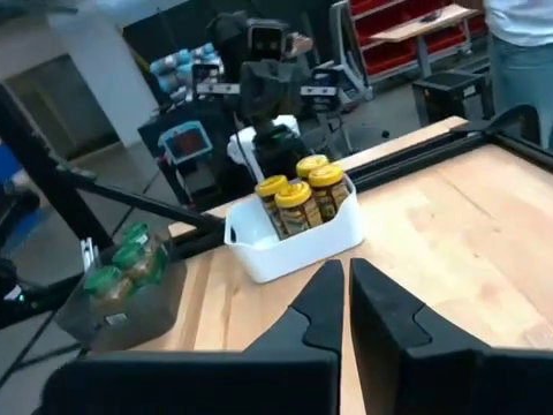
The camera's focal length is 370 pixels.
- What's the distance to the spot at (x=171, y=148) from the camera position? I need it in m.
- 2.604 m
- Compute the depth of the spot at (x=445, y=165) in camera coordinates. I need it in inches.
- 24.7 in
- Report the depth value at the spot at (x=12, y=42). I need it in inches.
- 181.7 in
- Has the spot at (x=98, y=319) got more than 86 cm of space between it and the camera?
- no
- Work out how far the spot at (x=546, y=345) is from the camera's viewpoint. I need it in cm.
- 30.0 cm
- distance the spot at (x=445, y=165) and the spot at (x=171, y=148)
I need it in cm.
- 223.9 cm
